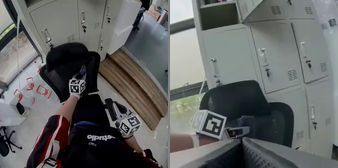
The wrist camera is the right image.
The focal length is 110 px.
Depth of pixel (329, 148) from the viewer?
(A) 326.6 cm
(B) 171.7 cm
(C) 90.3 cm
C
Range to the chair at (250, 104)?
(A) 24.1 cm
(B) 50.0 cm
B
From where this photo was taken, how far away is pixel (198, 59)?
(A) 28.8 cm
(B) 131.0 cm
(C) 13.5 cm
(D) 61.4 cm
B
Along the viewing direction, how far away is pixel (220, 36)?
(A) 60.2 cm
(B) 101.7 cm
A
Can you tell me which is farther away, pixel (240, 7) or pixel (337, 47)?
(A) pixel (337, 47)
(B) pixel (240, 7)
A
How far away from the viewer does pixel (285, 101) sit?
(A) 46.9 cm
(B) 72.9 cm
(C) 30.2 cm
B
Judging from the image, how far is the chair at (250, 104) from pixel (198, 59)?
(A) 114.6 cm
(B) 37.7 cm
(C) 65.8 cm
A
